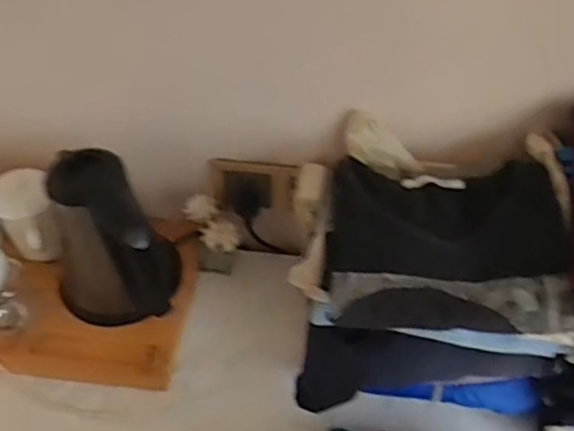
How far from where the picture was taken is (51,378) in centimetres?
69.2

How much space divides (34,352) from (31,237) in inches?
5.14

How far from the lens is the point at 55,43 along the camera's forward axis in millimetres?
1014

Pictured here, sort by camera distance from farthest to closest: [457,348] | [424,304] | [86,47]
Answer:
[86,47], [457,348], [424,304]

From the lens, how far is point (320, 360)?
62.1cm

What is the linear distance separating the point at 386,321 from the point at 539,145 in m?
0.243

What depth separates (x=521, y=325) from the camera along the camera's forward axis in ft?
1.722

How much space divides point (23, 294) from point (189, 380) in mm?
217

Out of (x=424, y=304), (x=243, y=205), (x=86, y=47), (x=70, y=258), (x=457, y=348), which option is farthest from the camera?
(x=86, y=47)

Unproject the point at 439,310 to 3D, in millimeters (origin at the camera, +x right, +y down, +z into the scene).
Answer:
(134, 84, 528)

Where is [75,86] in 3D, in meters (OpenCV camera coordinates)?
(-0.353, -0.216, 1.032)

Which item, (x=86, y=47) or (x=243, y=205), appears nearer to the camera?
(x=243, y=205)

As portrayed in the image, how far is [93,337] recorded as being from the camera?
71.9 centimetres

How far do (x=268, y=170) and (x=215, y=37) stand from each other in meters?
0.372

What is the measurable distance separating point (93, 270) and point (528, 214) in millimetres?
466

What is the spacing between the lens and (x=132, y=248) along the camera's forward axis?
60.6 centimetres

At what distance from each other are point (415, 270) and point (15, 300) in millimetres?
457

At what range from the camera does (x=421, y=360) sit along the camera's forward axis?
0.601 metres

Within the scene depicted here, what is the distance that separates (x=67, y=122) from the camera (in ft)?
3.427

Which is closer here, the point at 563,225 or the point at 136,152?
the point at 563,225

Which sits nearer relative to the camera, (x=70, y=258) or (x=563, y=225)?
(x=563, y=225)

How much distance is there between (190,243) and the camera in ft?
2.597

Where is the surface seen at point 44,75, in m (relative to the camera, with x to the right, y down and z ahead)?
(-0.400, -0.231, 1.022)
